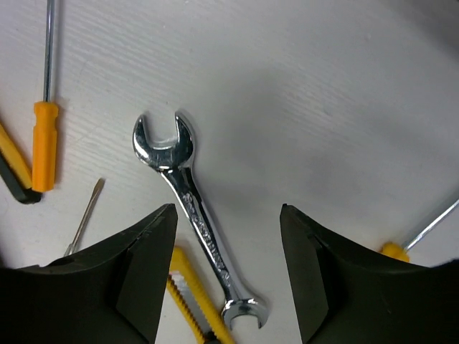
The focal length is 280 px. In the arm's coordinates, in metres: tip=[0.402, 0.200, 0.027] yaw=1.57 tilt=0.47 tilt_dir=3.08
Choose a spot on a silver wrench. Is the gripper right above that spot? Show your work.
Silver wrench: at (193, 215)
Where the gripper would land: (226, 193)
Gap right in the picture ~ -0.020 m
Gap up in the picture ~ -0.014 m
Picture right, in the arm's axes = (cos(yaw), sin(yaw)) = (cos(1.57), sin(1.57)) = (0.001, 1.000)
Picture up, in the arm's axes = (-sin(yaw), cos(yaw)) = (-1.000, 0.001)
Move = gap right * picture right + gap up * picture up = -0.020 * (0.001, 1.000) + (-0.014) * (-1.000, 0.001) = (0.014, -0.020) m
Goal = tip + move = (0.402, 0.200) + (0.014, -0.020) = (0.416, 0.180) m
Distance to move = sqrt(0.014**2 + (-0.020)**2) = 0.024 m
Lined up (within 0.02 m)? 0.024 >= 0.02, so no
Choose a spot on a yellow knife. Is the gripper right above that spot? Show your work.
Yellow knife: at (193, 304)
Where the gripper would land: (226, 193)
Gap right in the picture ~ -0.025 m
Gap up in the picture ~ -0.091 m
Picture right, in the arm's axes = (cos(yaw), sin(yaw)) = (cos(1.57), sin(1.57)) = (0.001, 1.000)
Picture up, in the arm's axes = (-sin(yaw), cos(yaw)) = (-1.000, 0.001)
Move = gap right * picture right + gap up * picture up = -0.025 * (0.001, 1.000) + (-0.091) * (-1.000, 0.001) = (0.091, -0.025) m
Goal = tip + move = (0.402, 0.200) + (0.091, -0.025) = (0.493, 0.175) m
Distance to move = sqrt(0.091**2 + (-0.025)**2) = 0.094 m
Lined up (within 0.02 m)? 0.094 >= 0.02, so no
